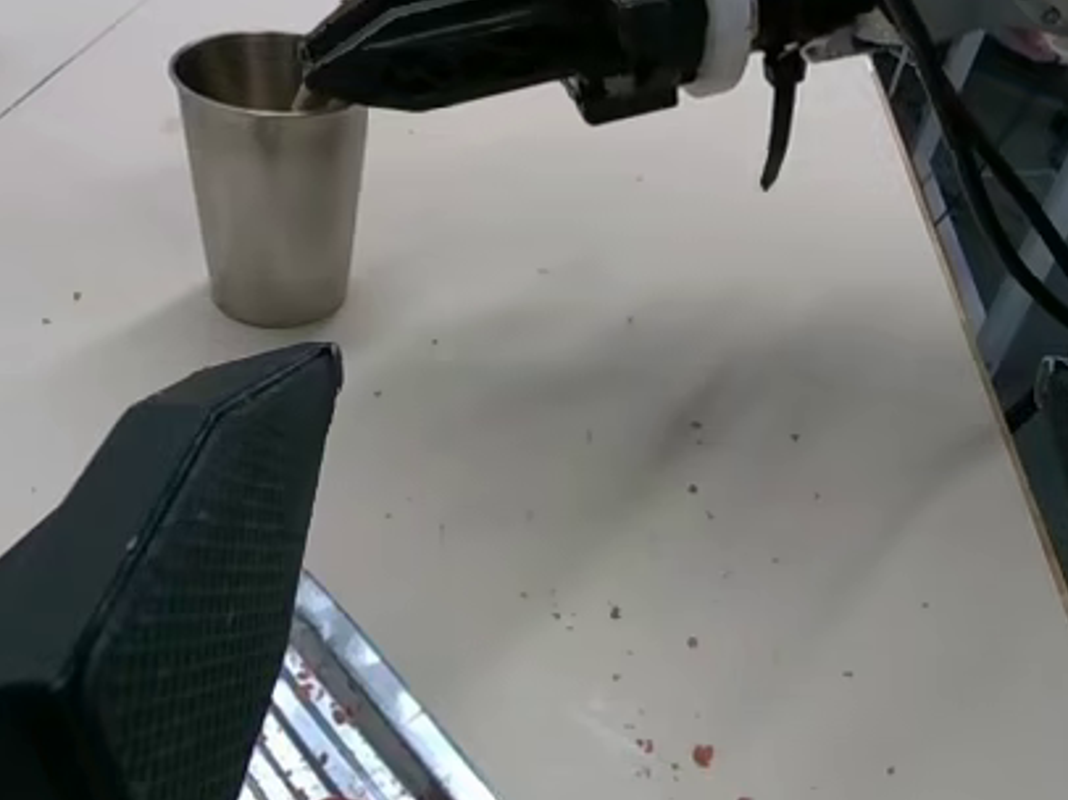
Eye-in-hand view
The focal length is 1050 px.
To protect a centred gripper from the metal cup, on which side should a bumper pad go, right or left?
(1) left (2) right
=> (1) left
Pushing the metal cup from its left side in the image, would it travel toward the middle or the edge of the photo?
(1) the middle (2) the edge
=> (1) the middle
